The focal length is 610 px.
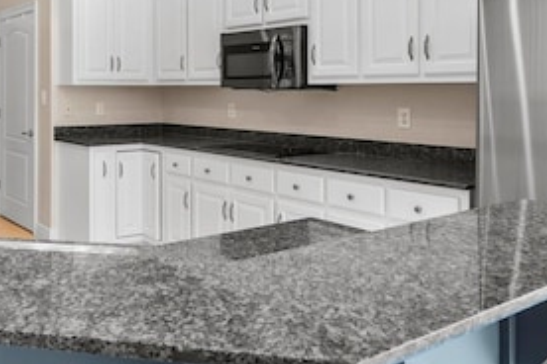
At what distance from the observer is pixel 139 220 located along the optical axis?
4766 millimetres

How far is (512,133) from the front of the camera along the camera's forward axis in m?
2.61

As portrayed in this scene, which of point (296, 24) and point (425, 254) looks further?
point (296, 24)

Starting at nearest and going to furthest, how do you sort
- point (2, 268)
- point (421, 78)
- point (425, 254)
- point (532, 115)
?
1. point (2, 268)
2. point (425, 254)
3. point (532, 115)
4. point (421, 78)

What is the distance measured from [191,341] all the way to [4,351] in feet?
1.38

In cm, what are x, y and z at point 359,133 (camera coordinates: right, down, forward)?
(52, -32, 402)

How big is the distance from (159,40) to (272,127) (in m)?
1.21

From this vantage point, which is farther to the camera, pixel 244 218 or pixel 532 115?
pixel 244 218

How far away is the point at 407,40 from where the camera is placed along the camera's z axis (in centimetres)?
326

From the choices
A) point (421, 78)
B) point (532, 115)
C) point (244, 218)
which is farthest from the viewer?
point (244, 218)

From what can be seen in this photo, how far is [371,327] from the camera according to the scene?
62 centimetres

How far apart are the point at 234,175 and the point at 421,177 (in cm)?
130

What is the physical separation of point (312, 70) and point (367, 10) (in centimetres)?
51

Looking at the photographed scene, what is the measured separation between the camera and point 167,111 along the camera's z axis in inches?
218

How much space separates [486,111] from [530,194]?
0.36 m

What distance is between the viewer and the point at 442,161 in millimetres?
3599

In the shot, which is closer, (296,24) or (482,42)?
(482,42)

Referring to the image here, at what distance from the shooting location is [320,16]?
3.63 meters

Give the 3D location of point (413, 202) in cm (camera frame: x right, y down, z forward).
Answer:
(62, 8, 306)

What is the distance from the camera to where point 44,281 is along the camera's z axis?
682 mm

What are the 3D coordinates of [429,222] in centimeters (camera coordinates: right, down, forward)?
(25, 6, 111)

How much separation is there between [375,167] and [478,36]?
950mm

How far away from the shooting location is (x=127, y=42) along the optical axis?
15.8 feet
